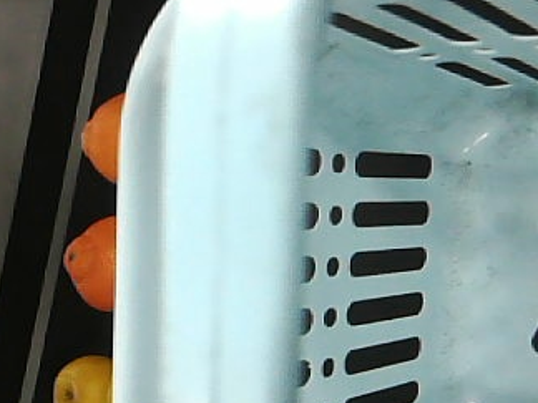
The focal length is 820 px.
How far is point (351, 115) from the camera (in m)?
0.257
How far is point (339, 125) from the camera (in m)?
0.258
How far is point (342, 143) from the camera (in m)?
0.265
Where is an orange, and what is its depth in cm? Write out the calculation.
Pixel: (90, 259)
Edges: (89, 228), (89, 304)
Size in the image = 304 - 228 = 76 px
Real size ≈ 7.1 cm
Depth = focal length · real size / size in the image = 820 · 7.1 / 76 = 76.6 cm
